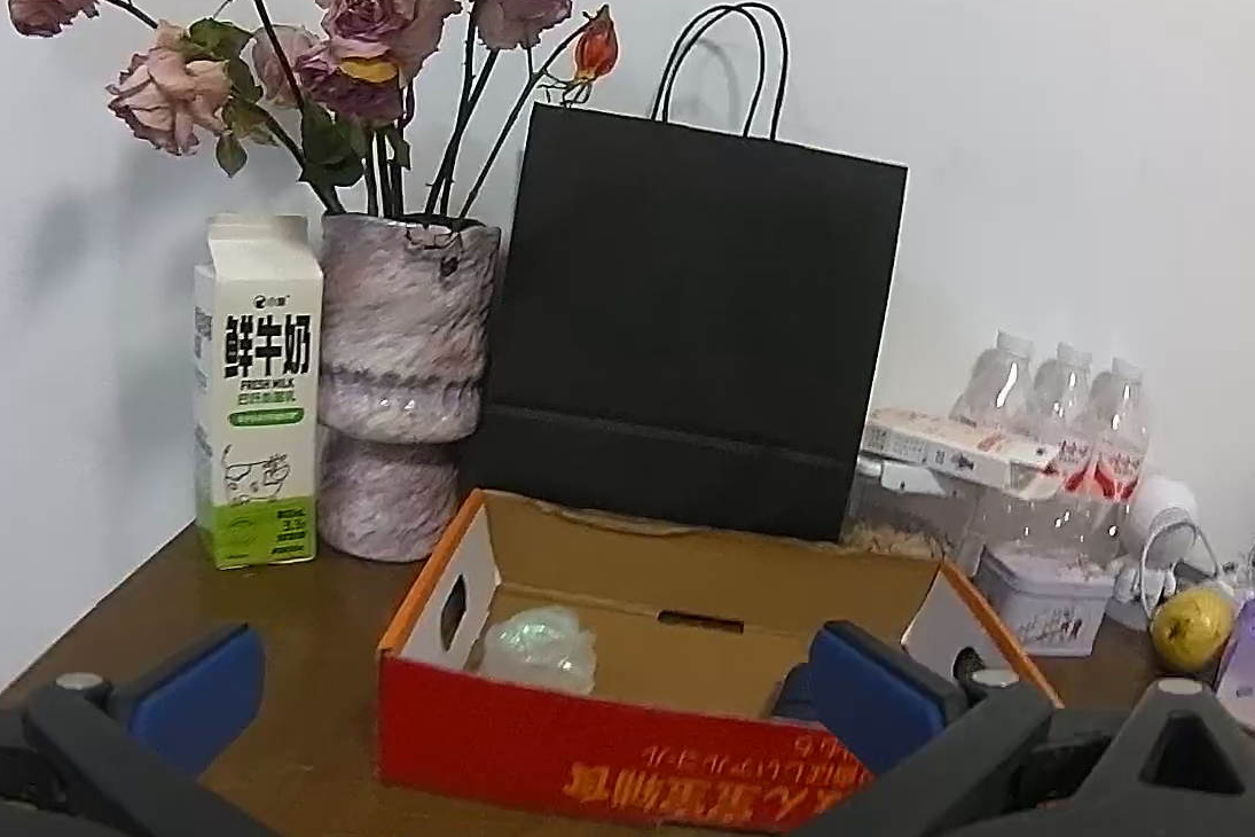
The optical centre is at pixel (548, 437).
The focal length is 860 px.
Write the position of the vase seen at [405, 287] relative to the camera as x, y, z, in cm, using the axes x right, y down, z forward.
Answer: -8.6, -8.4, 54.8
